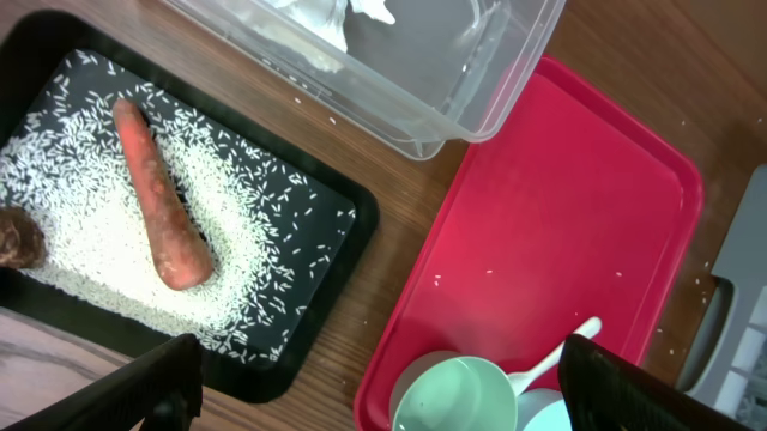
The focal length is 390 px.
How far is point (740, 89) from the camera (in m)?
0.482
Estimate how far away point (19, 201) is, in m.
0.274
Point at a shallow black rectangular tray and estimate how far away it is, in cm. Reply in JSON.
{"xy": [49, 34], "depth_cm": 26.2}
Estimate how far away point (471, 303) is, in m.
0.383
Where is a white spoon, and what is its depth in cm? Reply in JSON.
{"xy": [523, 378], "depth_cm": 39.6}
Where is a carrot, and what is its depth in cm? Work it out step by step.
Pixel: (180, 250)
Opposite edges: (116, 127), (194, 285)
Span in the image = √((194 − 116)² + (285 − 127)²) = 176 px
Physical span ≈ 12.7 cm
Distance from the camera = focal length × physical span ÷ span in the image = 390 × 12.7 ÷ 176 = 28.1 cm
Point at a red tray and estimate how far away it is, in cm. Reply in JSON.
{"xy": [557, 241], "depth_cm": 41.0}
